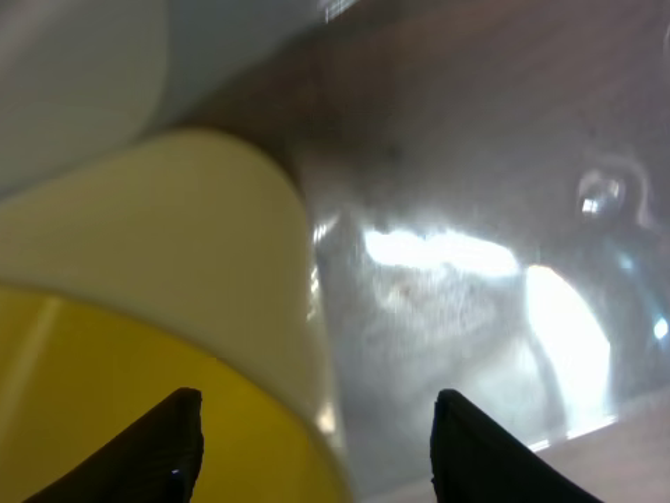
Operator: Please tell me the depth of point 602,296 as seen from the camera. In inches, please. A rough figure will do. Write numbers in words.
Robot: five inches
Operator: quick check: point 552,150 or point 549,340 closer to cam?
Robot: point 552,150
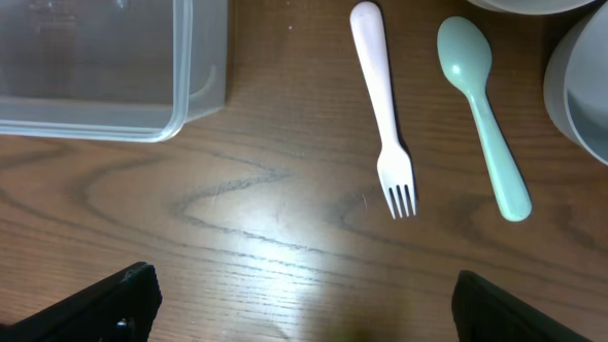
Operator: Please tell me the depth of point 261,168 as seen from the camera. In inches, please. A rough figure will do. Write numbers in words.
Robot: eleven inches
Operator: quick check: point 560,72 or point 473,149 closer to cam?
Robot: point 560,72
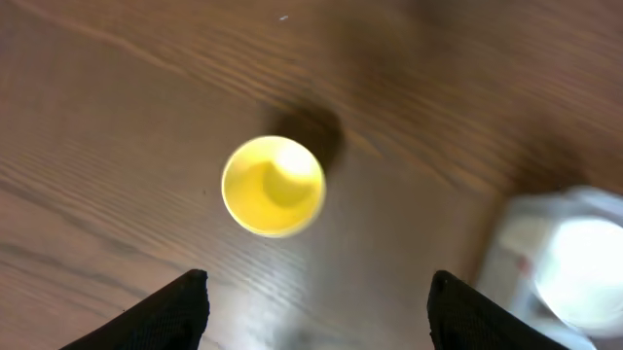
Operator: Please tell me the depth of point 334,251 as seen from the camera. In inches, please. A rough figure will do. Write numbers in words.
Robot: thirteen inches
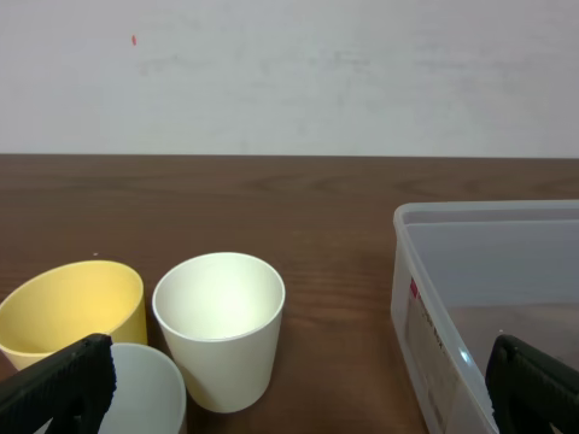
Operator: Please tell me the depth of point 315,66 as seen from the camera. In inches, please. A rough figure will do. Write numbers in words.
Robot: twenty-one inches
